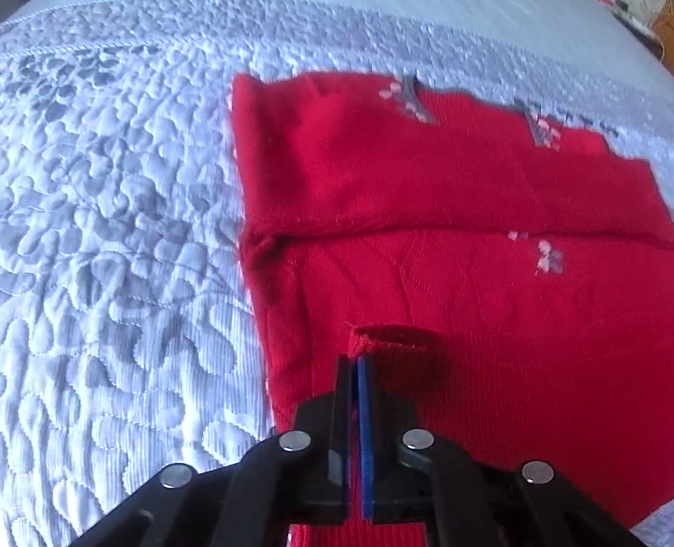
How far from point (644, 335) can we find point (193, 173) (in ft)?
1.204

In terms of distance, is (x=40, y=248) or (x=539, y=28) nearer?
(x=40, y=248)

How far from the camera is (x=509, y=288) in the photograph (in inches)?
9.23

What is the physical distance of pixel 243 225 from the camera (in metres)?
0.225

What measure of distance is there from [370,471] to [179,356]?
0.437 feet

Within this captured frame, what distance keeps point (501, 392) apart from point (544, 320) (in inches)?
2.62

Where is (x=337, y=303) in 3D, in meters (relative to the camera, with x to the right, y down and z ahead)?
(0.000, 0.016, 0.207)

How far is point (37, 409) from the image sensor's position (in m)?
0.138

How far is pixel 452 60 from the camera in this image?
423 millimetres

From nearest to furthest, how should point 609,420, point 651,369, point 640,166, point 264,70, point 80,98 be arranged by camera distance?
1. point 609,420
2. point 651,369
3. point 80,98
4. point 264,70
5. point 640,166

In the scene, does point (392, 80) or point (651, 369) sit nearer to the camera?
point (651, 369)

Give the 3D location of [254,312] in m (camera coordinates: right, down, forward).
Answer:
(-0.043, 0.020, 0.194)

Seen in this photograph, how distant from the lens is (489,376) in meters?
0.196

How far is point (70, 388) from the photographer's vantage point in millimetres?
150

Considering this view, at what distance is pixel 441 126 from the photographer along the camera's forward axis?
0.309 meters

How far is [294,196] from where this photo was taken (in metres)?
0.240

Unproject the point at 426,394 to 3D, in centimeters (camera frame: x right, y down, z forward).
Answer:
(4.5, 6.2, 18.4)

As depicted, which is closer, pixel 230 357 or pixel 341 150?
pixel 230 357

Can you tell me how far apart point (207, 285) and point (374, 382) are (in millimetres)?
131

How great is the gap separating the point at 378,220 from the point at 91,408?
198mm

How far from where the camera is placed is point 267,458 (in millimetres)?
72

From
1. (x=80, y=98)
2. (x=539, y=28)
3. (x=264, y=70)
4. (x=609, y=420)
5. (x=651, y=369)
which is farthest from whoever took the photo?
(x=539, y=28)

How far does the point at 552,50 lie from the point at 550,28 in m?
0.153
